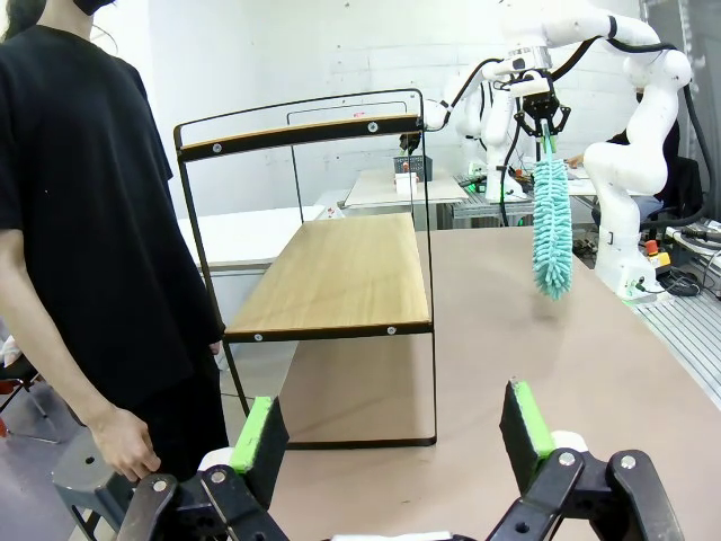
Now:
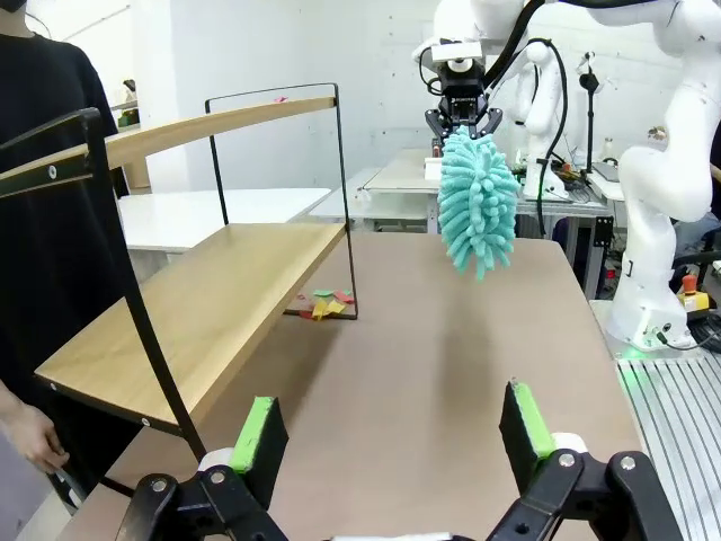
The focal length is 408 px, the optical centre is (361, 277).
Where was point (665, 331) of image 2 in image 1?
[641, 283]
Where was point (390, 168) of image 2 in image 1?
[359, 187]
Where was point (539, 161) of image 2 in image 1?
[498, 168]
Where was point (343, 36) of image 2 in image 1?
[294, 66]
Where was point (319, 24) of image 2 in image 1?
[271, 55]
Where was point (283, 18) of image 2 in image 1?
[240, 51]
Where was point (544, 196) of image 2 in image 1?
[506, 199]
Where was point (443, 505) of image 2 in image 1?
[554, 388]
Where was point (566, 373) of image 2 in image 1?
[589, 305]
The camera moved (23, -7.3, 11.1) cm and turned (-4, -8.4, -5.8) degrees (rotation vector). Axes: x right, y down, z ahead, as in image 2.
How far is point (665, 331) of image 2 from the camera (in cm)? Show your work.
In image 1: (641, 283)
Lens distortion: too large to triangulate
Estimated depth: about 68.4 cm
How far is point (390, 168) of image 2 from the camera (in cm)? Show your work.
In image 1: (359, 187)
Lens distortion: small
Corrected for the turn = (359, 187) rotated by (4, 8.4, 5.8) degrees = (431, 159)
Shift in x = 431 - 390 = 41 px
Pixels from centre = 431 - 361 = 70 px
Depth = (focal length * move right - pixels from centre * move ahead) / shift = (408 * 23 - 70 * 11.1) / 41 = (9384 - 777) / 41 = 8607 / 41 = 209.9 cm
